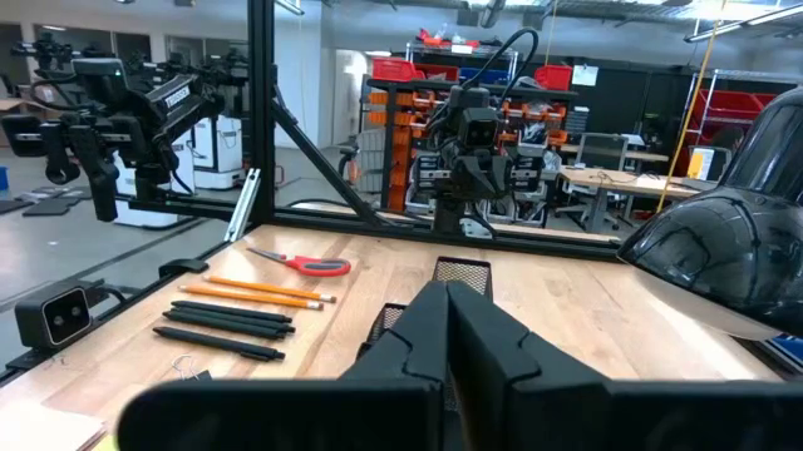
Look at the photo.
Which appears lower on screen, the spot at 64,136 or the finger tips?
the finger tips

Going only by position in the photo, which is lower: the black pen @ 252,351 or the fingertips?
the black pen @ 252,351

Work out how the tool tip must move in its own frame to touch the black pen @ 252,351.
left by 15.5 centimetres, down by 19.2 centimetres, forward by 22.6 centimetres

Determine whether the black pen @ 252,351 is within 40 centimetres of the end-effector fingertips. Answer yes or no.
yes

